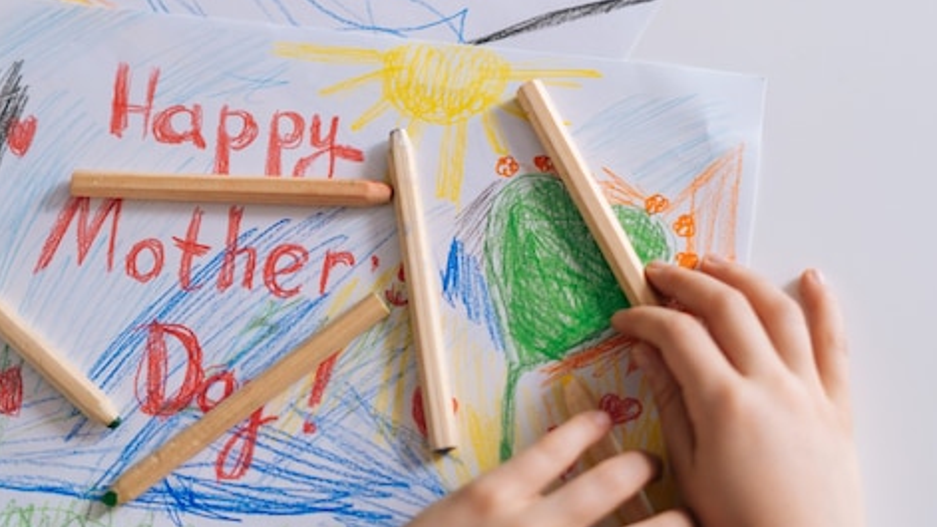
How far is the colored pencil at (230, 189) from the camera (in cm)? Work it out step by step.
Opposite edges: (69, 185), (391, 193)
Real size parallel to the image plane ≈ 16.8 cm
Apparent size = √((391 - 69)² + (193 - 185)²) = 322 px
Focal length ≈ 1060 px
Depth = focal length · real size / apparent size = 1060 · 16.8 / 322 = 55.3 cm
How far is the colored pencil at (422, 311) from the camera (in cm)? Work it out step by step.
Opposite edges: (400, 128), (447, 453)
Real size parallel to the image plane ≈ 16.9 cm
Apparent size = √((447 - 400)² + (453 - 128)²) = 328 px
Depth = focal length · real size / apparent size = 1060 · 16.9 / 328 = 54.6 cm
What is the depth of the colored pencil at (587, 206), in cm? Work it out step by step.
Opposite edges: (523, 83), (649, 305)
Real size parallel to the image plane ≈ 13.6 cm
Apparent size = √((649 - 523)² + (305 - 83)²) = 255 px
Depth = focal length · real size / apparent size = 1060 · 13.6 / 255 = 56.5 cm
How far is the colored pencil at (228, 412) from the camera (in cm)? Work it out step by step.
Opposite edges: (106, 502), (385, 299)
Real size parallel to the image plane ≈ 17.3 cm
Apparent size = √((385 - 106)² + (502 - 299)²) = 345 px
Depth = focal length · real size / apparent size = 1060 · 17.3 / 345 = 53.2 cm
